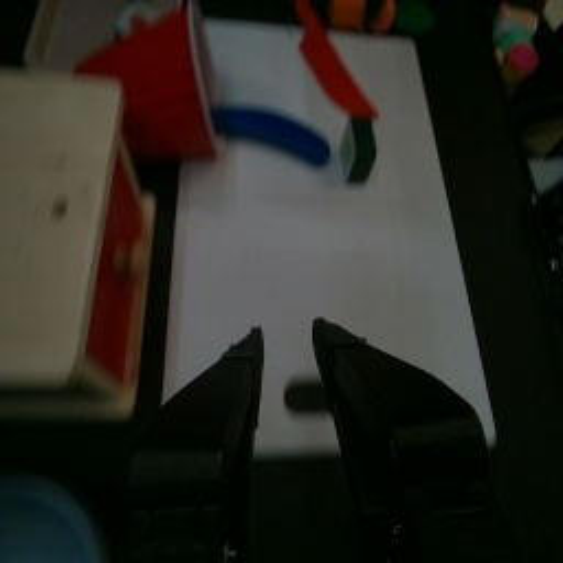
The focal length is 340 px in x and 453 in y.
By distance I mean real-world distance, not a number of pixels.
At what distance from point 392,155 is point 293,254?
0.137 metres

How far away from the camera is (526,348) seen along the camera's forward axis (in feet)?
0.892

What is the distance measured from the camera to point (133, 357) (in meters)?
0.245

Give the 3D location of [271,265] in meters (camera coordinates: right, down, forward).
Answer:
(-0.010, -0.011, 0.285)

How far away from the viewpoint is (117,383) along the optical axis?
22.9cm

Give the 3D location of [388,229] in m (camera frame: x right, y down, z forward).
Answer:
(0.095, -0.036, 0.305)

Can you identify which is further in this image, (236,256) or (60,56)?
(60,56)

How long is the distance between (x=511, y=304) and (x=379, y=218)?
123mm

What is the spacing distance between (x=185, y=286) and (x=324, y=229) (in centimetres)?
12.4

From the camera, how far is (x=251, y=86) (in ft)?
1.189

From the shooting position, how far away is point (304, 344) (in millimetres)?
260

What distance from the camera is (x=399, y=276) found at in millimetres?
288

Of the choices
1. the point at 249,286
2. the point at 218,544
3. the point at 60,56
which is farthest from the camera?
the point at 60,56

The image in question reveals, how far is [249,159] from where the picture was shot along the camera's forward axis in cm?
32.6

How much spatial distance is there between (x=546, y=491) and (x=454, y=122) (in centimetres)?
27.5

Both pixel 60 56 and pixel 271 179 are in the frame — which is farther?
pixel 60 56

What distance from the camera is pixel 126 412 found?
0.234 metres

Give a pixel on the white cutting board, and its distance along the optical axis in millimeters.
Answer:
(306, 265), 287 millimeters

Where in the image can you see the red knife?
(341, 67)
